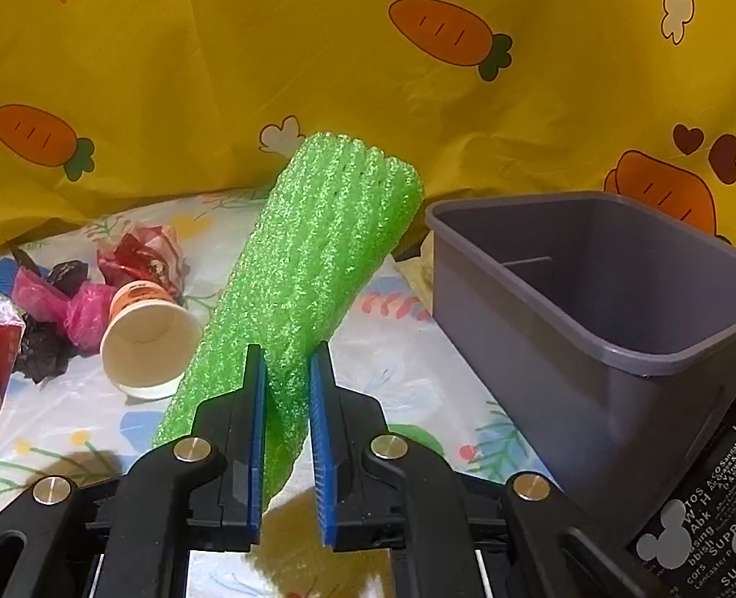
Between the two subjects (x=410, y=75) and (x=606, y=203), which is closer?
(x=606, y=203)

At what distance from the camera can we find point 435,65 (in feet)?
1.730

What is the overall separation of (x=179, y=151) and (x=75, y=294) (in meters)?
0.240

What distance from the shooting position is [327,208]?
0.376 ft

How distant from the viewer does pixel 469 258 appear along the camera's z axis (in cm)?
27.5

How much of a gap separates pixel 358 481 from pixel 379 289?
1.034ft

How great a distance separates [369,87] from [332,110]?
2.41 inches

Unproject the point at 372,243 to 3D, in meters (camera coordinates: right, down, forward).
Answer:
(0.001, -0.014, 0.113)

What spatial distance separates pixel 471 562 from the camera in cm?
5.7

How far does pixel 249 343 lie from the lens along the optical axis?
120 mm

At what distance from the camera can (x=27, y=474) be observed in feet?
0.726

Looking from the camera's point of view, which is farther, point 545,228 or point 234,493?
point 545,228

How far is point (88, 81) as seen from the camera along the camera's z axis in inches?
17.27

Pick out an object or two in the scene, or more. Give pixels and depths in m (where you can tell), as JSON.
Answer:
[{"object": "green foam net sleeve", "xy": [312, 284]}, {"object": "grey bin", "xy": [625, 299], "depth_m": 0.405}]

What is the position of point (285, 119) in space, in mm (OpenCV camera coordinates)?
(-87, -195, 471)

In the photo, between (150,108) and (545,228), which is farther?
(150,108)

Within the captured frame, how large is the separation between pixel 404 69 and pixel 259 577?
0.550 metres

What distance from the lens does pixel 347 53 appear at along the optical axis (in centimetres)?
50.0
